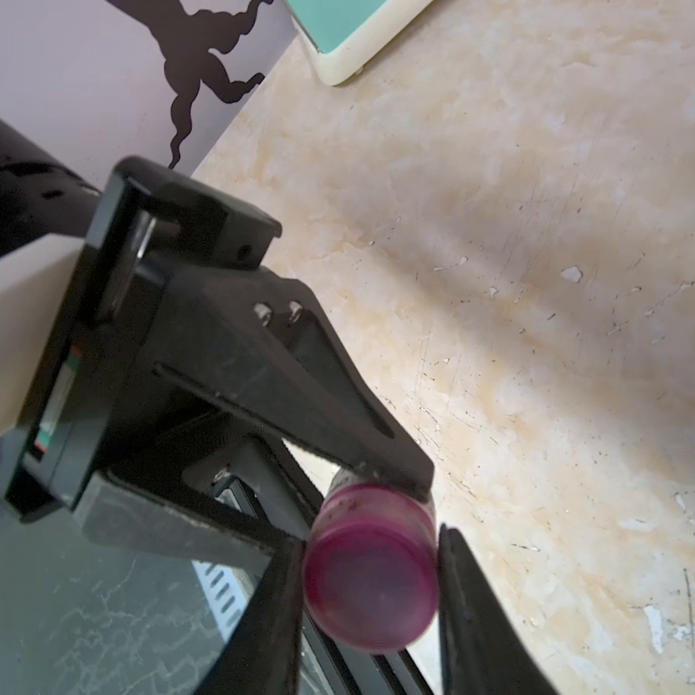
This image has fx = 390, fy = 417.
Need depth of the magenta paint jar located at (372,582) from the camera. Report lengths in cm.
8.8 centimetres
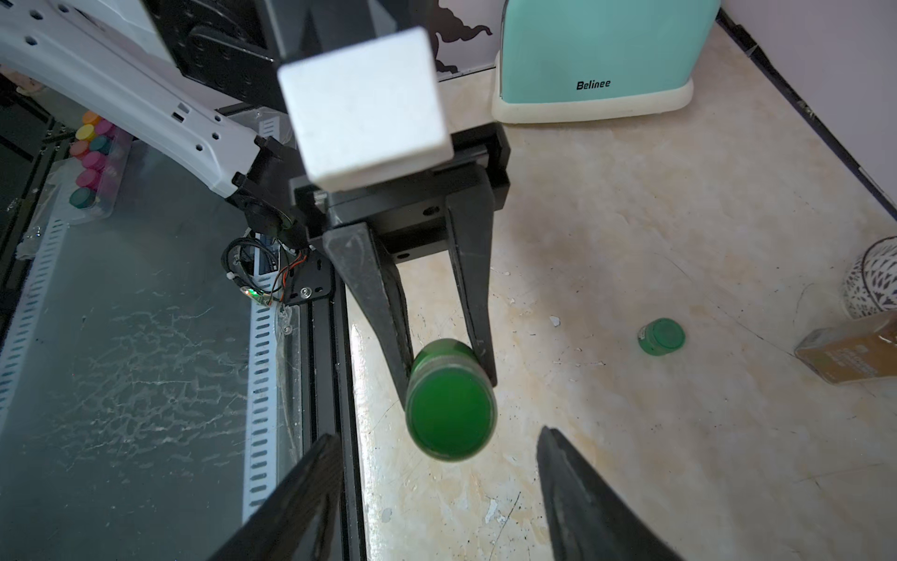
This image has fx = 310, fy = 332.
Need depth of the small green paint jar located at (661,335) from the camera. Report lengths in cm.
33.7 centimetres
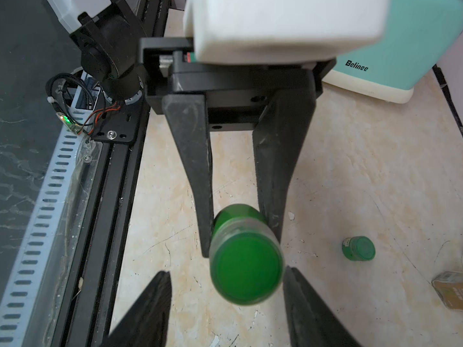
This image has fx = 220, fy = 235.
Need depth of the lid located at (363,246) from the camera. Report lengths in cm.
33.0 centimetres
